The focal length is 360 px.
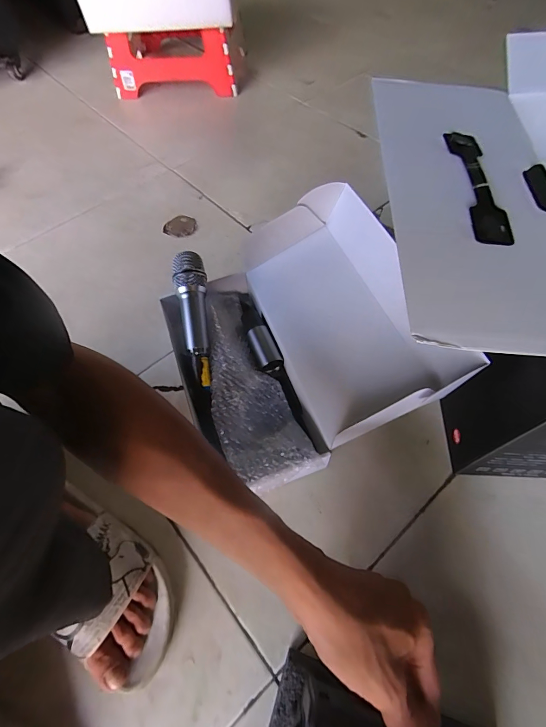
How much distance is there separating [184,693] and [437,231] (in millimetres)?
489

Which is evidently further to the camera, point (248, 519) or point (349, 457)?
point (349, 457)

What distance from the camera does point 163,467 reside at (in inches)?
9.62

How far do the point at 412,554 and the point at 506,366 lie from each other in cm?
23.6

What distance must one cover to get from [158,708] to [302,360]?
39.9cm

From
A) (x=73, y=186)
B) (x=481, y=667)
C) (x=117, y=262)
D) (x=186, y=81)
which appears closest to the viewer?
(x=481, y=667)

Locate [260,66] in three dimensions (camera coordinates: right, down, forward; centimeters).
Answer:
(-3.5, -82.0, 99.0)

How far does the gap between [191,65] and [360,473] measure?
992mm

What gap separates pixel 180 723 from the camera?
351 millimetres

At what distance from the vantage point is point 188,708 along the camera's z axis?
1.168 feet

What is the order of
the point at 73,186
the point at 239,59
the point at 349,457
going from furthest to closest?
the point at 239,59, the point at 73,186, the point at 349,457

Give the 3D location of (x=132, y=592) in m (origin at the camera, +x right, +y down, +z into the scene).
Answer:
(-0.144, 0.235, 0.368)

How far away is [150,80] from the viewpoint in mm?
885

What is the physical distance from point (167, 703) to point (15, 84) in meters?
1.393

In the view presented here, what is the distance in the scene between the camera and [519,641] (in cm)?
36.2

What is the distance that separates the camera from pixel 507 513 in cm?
42.7

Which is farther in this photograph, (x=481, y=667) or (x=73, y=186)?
(x=73, y=186)

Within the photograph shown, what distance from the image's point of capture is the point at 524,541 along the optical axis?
41.0 centimetres

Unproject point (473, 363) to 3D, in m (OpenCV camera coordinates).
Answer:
(0.200, 0.000, 0.358)

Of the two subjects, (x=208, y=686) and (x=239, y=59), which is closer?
(x=208, y=686)

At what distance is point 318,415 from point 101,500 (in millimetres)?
287

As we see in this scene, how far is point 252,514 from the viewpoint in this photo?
23.7cm

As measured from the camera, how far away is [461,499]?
17.32 inches
